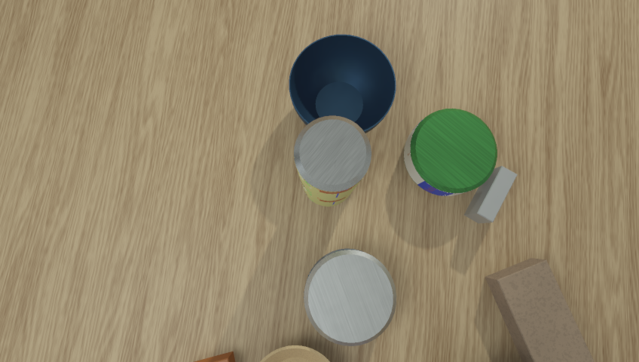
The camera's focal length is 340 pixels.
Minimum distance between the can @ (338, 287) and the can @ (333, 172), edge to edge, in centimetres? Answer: 4.4
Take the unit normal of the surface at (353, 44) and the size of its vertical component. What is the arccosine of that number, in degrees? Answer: 83
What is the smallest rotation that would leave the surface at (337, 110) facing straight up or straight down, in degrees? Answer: 0
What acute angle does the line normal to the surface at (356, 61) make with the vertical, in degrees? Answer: 62
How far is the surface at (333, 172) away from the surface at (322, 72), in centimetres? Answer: 17.7
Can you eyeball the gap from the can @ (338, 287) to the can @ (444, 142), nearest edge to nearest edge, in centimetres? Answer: 8.7
